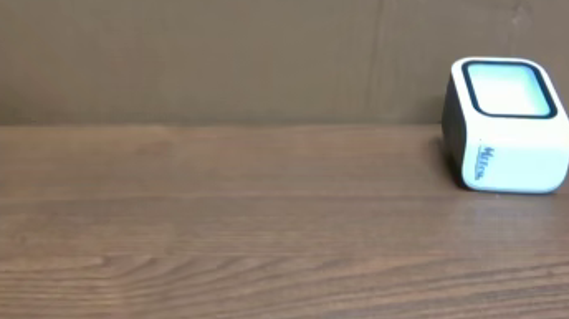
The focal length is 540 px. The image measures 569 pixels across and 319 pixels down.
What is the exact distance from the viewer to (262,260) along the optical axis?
1.291ft

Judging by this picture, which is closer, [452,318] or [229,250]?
[452,318]

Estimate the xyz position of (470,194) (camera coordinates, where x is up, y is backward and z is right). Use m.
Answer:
(-0.032, -0.500, 0.164)

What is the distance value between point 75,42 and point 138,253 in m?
0.30

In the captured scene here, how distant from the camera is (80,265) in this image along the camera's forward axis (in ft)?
1.22

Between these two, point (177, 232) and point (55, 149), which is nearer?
point (177, 232)

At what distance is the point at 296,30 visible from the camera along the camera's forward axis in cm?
59.5

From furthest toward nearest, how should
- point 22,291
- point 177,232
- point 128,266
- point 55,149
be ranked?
1. point 55,149
2. point 177,232
3. point 128,266
4. point 22,291

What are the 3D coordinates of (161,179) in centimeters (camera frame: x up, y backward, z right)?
(-1.9, -49.4, -11.6)

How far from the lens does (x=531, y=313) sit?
36.3 cm

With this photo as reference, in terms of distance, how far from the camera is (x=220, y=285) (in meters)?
0.36

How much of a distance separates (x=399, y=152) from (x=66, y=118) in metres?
0.38

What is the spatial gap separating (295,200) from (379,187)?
0.273 feet

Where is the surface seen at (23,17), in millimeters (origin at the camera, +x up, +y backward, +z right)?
(155, -561, -282)

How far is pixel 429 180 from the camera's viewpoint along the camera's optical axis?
0.52 metres

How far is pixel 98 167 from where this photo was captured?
507 millimetres

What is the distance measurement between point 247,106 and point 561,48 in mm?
348

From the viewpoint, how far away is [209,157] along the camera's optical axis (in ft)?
1.77

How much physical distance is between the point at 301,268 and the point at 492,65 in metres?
0.30

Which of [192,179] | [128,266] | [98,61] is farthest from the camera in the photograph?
[98,61]

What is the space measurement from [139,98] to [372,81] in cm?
26.5

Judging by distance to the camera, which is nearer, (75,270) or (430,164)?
(75,270)

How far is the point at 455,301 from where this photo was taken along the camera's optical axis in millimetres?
367
